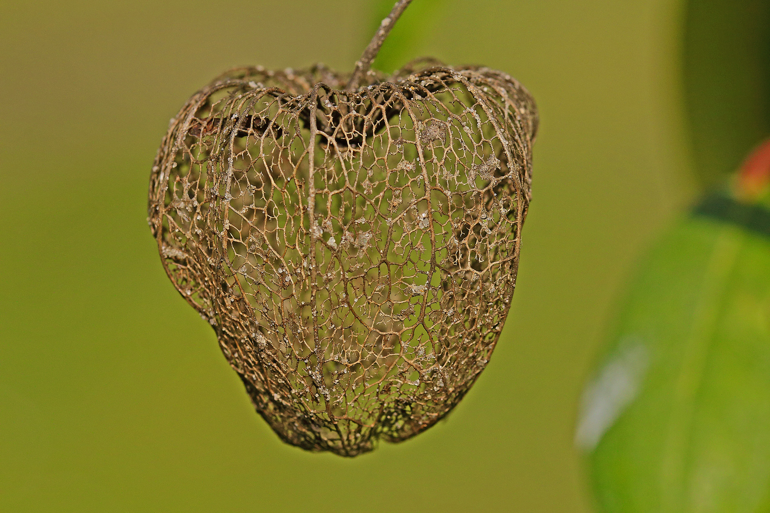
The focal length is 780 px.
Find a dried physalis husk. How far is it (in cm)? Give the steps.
Location: (349, 239)
Edge pixels: (342, 454), (346, 76)
Apparent size = √((346 − 342)² + (454 − 76)²) = 378 px
Real size ≈ 4.0 cm
Distance from the camera = focal length × real size ÷ apparent size = 780 × 4.0 ÷ 378 = 8.3 cm
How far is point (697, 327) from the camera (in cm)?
10.8
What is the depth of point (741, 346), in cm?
10.4
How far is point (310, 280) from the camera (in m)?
0.079
